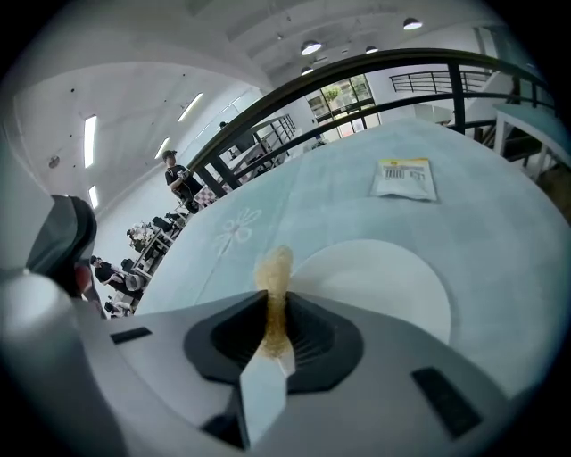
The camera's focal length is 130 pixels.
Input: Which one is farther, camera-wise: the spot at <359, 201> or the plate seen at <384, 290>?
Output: That would be the spot at <359, 201>.
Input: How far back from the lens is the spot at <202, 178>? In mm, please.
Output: It's about 776 millimeters away.
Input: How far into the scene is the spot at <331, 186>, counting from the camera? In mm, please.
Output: Roughly 238 millimeters.
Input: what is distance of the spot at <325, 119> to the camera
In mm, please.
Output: Around 4845 millimeters.
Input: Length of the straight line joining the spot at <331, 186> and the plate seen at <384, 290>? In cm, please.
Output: 19.6 centimeters or so.
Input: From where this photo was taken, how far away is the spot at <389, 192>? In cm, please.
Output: The depth is 15.3 centimeters.
